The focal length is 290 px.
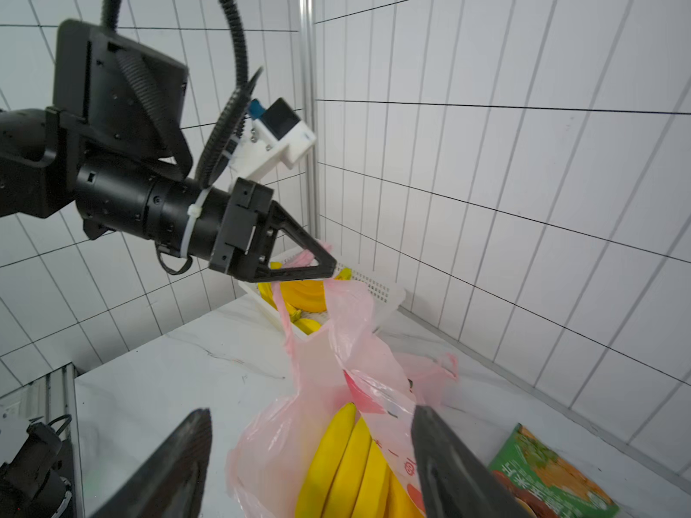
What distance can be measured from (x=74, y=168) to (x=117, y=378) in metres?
0.573

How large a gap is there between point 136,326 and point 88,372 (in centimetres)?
13.6

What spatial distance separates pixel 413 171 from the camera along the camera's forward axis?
0.674 meters

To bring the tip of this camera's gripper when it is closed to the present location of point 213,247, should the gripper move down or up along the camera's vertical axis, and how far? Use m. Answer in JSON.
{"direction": "up", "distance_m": 0.058}

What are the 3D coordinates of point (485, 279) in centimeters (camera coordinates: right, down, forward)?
(28.1, 3.8, 63.8)

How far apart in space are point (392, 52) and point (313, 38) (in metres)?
0.262

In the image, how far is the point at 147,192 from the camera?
18.6 cm

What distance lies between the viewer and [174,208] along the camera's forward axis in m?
0.192

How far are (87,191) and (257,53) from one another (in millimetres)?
654

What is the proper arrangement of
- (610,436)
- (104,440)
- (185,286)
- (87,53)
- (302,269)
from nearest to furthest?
(87,53) < (302,269) < (104,440) < (610,436) < (185,286)

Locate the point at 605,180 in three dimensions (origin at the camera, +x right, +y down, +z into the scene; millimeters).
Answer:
(364, -105, 465)

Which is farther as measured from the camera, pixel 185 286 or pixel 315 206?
pixel 315 206

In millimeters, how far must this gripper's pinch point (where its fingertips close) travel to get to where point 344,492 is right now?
358

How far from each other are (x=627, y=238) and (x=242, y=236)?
0.544 metres

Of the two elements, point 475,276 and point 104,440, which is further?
point 475,276

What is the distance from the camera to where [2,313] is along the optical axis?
0.480 metres

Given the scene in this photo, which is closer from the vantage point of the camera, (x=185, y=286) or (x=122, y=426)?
(x=122, y=426)

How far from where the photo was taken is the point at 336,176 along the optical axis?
2.817ft

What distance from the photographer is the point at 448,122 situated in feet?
1.929

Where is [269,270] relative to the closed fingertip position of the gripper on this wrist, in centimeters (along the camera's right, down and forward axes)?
(-5.2, -4.2, 13.8)

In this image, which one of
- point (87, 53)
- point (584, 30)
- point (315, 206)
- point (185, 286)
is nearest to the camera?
point (87, 53)

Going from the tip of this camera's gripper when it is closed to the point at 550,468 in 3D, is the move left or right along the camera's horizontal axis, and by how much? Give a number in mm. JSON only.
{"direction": "right", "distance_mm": 313}

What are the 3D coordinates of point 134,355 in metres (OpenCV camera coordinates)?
(-0.483, 0.207, 0.607)

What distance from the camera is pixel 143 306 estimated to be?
67.3cm

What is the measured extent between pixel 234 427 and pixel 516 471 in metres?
0.451

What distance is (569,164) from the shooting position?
0.486m

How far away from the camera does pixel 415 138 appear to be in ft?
2.121
